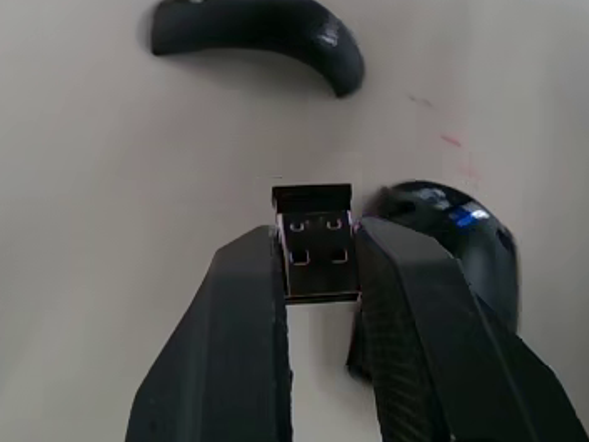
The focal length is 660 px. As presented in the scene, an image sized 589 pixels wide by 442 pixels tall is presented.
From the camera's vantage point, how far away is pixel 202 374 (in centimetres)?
6.5

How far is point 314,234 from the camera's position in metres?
0.10

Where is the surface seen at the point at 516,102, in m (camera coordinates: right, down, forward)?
(0.118, -0.064, 0.355)

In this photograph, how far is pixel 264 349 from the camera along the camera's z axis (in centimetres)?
6.7

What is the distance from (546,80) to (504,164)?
0.09 m

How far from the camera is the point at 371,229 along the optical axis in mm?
96

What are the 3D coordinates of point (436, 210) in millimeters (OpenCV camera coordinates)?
(53, -4, 253)

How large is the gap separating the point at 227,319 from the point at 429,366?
2.1 cm

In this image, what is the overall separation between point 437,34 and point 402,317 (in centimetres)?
33.9

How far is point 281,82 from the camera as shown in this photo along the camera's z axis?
325 mm

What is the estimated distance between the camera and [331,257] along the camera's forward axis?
10.4 centimetres

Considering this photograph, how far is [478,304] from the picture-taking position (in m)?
0.07

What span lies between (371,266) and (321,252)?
0.01m

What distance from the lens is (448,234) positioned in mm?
244

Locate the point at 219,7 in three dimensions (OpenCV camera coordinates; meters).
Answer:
(-0.036, -0.103, 0.311)

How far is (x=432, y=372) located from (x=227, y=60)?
0.28m

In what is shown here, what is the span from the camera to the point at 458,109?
1.119ft
